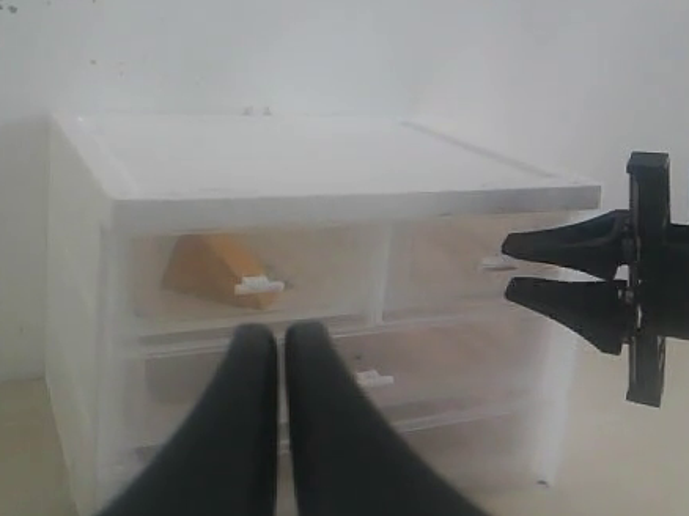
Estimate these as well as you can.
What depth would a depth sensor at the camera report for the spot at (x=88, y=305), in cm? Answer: Approx. 43.6 cm
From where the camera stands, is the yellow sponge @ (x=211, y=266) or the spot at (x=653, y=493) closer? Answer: The yellow sponge @ (x=211, y=266)
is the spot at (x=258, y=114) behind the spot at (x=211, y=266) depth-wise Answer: Yep
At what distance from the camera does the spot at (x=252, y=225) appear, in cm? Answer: Approx. 42.4 cm
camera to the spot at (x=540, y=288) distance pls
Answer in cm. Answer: Approx. 48.1 cm
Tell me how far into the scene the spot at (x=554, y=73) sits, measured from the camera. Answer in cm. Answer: Approx. 74.7 cm
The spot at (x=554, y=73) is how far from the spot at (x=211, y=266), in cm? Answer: Approx. 45.1 cm
